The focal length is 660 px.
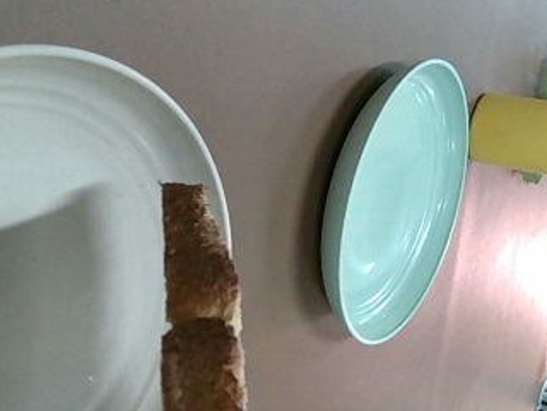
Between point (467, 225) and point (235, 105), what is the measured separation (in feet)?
1.414

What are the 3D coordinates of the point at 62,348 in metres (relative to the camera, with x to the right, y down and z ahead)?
(-0.082, 0.056, 0.253)

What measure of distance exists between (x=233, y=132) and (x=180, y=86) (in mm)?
45

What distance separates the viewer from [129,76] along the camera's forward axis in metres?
0.229

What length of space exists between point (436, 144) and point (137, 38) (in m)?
0.324

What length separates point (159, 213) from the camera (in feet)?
0.923

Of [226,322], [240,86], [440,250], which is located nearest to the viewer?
[226,322]

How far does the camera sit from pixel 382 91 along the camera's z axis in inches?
16.57

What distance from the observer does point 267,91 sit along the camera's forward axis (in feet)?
1.137

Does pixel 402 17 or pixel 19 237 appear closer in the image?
pixel 19 237

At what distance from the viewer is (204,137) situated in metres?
0.312

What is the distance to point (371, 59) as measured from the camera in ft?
1.422

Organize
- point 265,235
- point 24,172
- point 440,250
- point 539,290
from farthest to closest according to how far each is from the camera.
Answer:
point 539,290
point 440,250
point 265,235
point 24,172

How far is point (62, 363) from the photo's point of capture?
0.834 feet

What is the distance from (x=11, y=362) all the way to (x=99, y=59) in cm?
11.1

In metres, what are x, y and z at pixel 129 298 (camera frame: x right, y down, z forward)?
(-0.061, 0.039, 0.276)

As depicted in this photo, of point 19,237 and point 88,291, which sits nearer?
point 19,237

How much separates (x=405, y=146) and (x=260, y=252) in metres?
0.173

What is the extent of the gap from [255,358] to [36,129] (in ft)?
0.710

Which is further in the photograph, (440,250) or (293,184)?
(440,250)

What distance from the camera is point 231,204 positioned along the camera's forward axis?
34.1cm

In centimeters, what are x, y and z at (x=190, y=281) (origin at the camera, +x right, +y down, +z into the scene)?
(-2.0, 1.8, 15.5)

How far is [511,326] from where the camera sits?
1.016 metres
